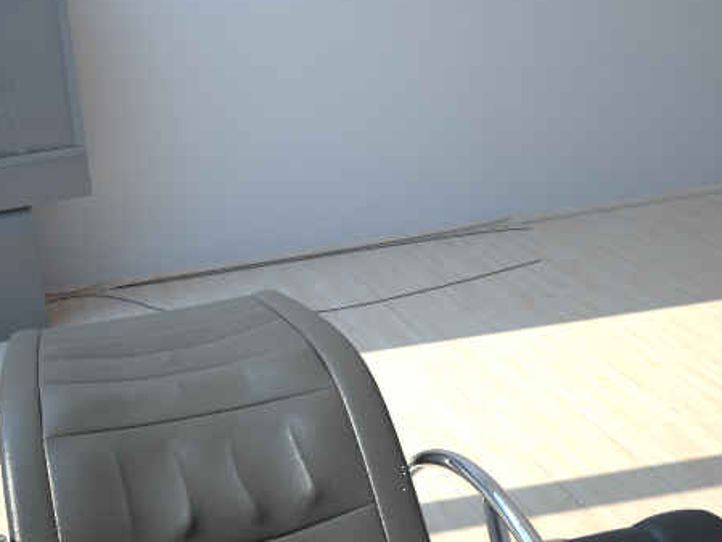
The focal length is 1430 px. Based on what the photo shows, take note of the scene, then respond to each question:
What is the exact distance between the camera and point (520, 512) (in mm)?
2165

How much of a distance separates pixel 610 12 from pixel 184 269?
218 cm

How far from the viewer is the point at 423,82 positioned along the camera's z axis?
20.0 feet

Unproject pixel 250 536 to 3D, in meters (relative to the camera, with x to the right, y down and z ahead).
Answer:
(-0.20, 0.46, 2.52)

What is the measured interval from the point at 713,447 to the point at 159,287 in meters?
2.70

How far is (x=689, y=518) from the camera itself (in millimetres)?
1467

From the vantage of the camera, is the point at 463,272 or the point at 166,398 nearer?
the point at 166,398

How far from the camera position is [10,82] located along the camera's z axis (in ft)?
17.1

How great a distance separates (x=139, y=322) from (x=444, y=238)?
10.5ft

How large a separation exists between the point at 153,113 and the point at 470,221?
1492mm

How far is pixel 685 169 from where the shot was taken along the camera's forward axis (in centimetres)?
656

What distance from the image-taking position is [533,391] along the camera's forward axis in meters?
4.44

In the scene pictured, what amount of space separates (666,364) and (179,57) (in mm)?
2399

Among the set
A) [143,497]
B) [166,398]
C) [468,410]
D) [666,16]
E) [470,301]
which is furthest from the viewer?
[666,16]

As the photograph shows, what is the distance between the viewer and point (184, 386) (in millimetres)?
2749

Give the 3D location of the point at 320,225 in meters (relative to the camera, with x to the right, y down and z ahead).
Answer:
(-0.17, -0.19, 6.14)

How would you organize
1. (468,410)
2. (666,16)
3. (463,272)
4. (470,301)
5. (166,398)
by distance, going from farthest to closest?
(666,16), (463,272), (470,301), (468,410), (166,398)

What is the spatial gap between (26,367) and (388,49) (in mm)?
3482

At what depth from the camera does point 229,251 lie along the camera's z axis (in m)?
6.05

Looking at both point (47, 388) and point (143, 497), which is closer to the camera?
point (143, 497)

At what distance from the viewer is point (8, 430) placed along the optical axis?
2.59 m

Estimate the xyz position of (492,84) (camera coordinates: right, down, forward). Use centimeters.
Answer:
(57, -81, 620)

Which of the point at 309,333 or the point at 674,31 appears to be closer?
the point at 309,333
